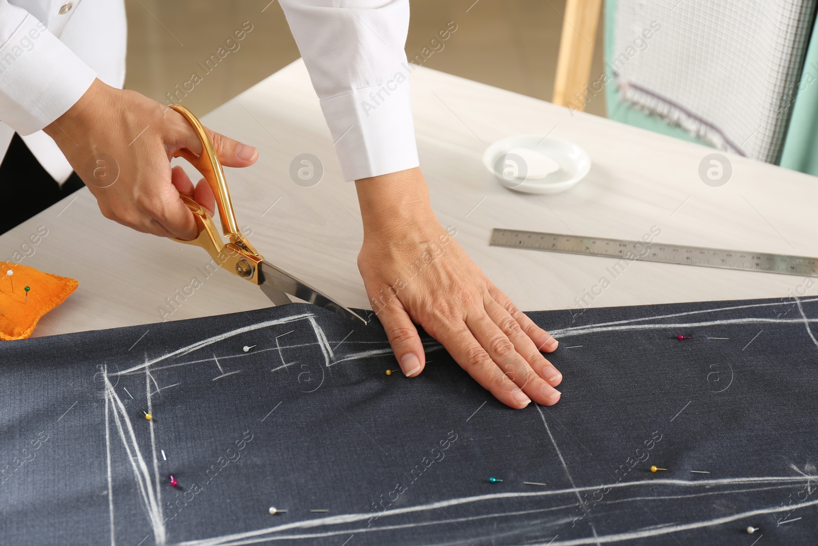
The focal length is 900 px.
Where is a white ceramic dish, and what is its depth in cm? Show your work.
Location: (543, 168)
Opposite edges: (482, 159), (590, 167)
Size in the image = sqrt((590 - 482)**2 + (167 - 159)**2) = 108 px
Physical size ~ 10.2 cm
Depth = focal length * physical size / size in the image = 900 * 10.2 / 108 = 85.0 cm
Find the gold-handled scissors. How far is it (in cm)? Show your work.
Location: (237, 243)
Opposite edges: (170, 106), (365, 323)
Size in the image = sqrt((365 - 170)**2 + (323 - 106)**2) = 292 px
Physical size ~ 22.1 cm
Depth = focal length * physical size / size in the image = 900 * 22.1 / 292 = 68.1 cm
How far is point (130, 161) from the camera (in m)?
0.676
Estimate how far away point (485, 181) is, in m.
0.855
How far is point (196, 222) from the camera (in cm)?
68.9
